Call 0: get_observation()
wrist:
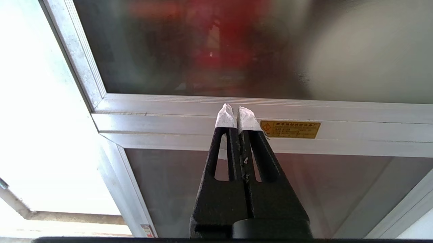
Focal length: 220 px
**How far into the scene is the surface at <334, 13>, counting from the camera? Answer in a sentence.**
As far as I can tell, the surface at <334, 13> is 25.2 cm from the camera.

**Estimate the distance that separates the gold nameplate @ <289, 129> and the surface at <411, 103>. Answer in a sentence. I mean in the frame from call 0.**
The segment joining the gold nameplate @ <289, 129> and the surface at <411, 103> has a length of 18.1 cm.

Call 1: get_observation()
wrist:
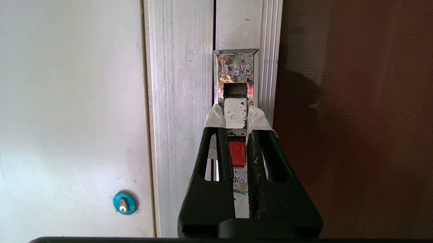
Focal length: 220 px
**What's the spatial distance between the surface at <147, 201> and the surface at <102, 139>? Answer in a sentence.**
The surface at <147, 201> and the surface at <102, 139> are 14.1 cm apart.

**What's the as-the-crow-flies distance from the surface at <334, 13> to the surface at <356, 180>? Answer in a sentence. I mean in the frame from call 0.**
As the crow flies, the surface at <334, 13> to the surface at <356, 180> is 30.6 cm.

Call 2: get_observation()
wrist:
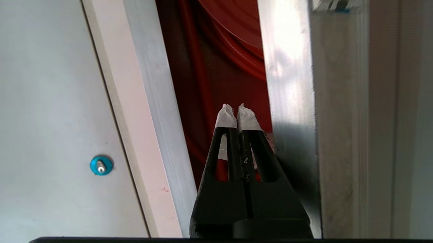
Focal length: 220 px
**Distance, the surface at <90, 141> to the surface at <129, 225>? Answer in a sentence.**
The surface at <90, 141> and the surface at <129, 225> sit about 22.8 cm from each other.

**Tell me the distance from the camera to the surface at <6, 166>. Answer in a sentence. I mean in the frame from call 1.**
The surface at <6, 166> has a depth from the camera of 41.4 cm.

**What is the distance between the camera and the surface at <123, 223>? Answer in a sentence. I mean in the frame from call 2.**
The depth of the surface at <123, 223> is 52.9 cm.

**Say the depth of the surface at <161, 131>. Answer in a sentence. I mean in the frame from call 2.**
The z-distance from the camera to the surface at <161, 131> is 28.2 cm.

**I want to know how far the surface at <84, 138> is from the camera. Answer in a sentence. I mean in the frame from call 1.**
The depth of the surface at <84, 138> is 38.3 cm.

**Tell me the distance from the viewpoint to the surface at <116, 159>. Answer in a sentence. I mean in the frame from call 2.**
Measured from the camera, the surface at <116, 159> is 50.3 cm away.

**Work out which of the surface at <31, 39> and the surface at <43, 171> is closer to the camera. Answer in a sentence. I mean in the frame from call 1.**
Out of the surface at <31, 39> and the surface at <43, 171>, closest to the camera is the surface at <31, 39>.

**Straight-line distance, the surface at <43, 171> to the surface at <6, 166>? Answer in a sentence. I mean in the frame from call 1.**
The distance separating the surface at <43, 171> and the surface at <6, 166> is roughly 7.5 cm.

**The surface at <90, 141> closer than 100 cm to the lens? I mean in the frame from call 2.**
yes

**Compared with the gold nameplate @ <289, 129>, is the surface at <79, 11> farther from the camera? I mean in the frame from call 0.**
no

